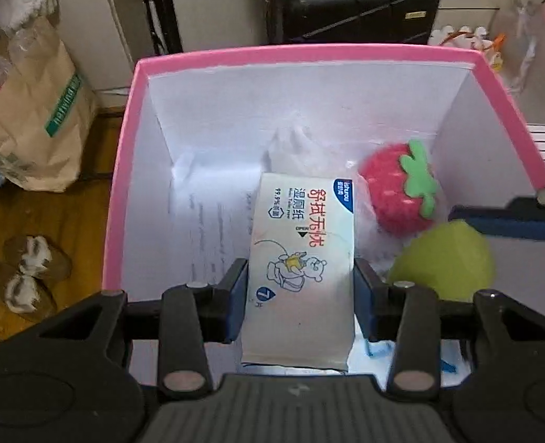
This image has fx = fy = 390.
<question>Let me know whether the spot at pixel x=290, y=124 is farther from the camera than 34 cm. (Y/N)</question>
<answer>N</answer>
